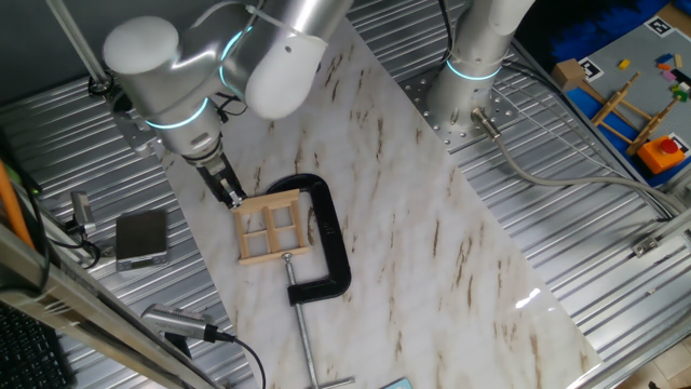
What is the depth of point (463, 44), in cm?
101.6
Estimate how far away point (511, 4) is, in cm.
88.6
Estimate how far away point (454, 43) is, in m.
1.04
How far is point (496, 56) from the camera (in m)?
1.02
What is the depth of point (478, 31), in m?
0.97
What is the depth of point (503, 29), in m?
0.95
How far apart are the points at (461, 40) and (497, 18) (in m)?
0.10
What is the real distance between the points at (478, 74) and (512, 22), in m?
0.14
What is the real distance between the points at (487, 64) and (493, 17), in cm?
13.2
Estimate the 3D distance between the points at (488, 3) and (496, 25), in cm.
5.3
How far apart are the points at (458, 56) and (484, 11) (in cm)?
13.5
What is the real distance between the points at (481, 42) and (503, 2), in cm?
11.7
